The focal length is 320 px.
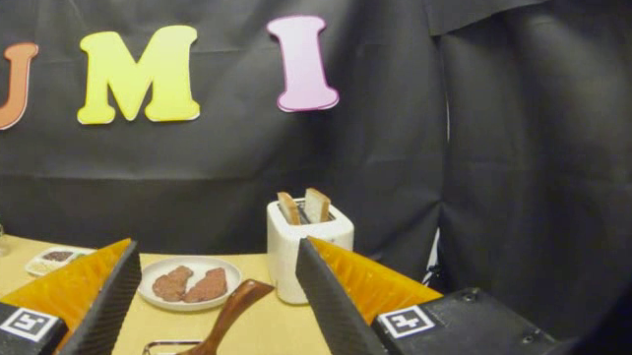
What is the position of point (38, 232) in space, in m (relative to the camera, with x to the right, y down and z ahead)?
(-0.839, 0.257, 0.712)

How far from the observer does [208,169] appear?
84.4 centimetres

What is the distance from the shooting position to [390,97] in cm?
92.3

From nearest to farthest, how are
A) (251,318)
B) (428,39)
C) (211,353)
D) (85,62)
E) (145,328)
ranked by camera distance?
(211,353) < (145,328) < (251,318) < (85,62) < (428,39)

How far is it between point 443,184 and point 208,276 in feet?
2.54

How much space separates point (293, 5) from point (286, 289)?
86.7 centimetres

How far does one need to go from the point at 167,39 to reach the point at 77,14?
0.34 m

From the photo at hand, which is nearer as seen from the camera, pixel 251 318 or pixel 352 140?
pixel 251 318

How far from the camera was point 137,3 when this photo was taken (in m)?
0.71

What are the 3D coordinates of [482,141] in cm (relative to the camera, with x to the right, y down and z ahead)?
(50.1, -8.7, 83.2)

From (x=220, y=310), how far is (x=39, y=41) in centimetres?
101.6

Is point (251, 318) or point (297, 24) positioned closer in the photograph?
point (251, 318)

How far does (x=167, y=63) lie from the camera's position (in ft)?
2.56

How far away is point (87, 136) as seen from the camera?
739 millimetres

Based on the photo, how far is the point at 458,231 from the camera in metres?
0.94

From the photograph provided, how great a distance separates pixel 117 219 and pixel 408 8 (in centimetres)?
120.4

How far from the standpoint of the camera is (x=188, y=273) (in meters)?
0.60

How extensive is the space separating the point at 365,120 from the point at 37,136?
3.324 ft

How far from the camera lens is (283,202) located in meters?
0.62

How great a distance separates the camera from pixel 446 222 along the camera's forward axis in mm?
982

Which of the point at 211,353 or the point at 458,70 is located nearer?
the point at 211,353

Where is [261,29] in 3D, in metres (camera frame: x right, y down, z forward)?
(-0.139, -0.492, 0.828)

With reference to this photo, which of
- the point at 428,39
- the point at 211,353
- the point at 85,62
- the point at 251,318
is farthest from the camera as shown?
the point at 428,39
